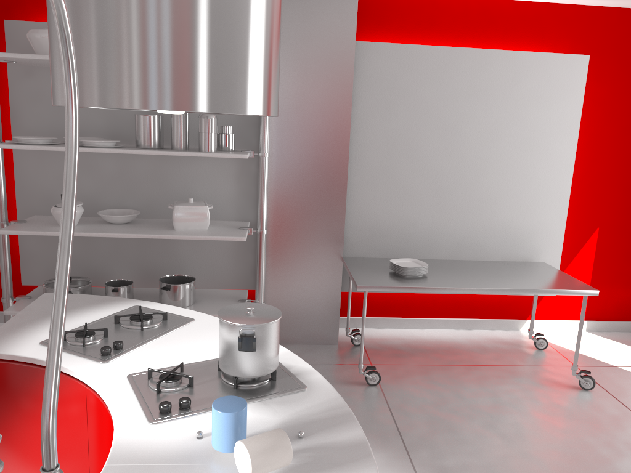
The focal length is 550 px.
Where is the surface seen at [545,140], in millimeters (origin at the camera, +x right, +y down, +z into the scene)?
(1687, -702, 4005)

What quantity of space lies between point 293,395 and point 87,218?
271 cm

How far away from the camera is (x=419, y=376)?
367 cm

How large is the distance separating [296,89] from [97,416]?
8.79 feet

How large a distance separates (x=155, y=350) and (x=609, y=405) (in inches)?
115

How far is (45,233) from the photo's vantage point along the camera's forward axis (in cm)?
328

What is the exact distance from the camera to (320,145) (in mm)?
3812

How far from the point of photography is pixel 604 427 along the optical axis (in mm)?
3140

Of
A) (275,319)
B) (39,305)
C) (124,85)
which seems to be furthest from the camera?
(39,305)

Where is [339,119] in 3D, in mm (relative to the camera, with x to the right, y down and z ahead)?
(169, -809, 3786)

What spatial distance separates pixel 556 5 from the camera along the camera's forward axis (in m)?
4.10

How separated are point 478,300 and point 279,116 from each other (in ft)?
7.37

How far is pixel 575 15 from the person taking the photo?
4.13 meters

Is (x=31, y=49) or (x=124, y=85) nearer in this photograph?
(x=124, y=85)

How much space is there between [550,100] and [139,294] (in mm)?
3236

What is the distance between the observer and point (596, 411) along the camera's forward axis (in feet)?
10.9

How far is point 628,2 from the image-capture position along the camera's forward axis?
399cm

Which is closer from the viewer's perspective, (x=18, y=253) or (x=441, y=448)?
(x=441, y=448)

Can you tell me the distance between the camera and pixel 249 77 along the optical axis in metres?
1.44

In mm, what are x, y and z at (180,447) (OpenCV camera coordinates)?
(-315, 494, 1280)

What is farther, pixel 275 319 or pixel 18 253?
pixel 18 253

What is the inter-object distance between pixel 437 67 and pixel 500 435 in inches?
95.7

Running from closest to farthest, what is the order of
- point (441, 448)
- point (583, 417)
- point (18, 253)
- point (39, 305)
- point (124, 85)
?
point (124, 85) < point (39, 305) < point (441, 448) < point (583, 417) < point (18, 253)
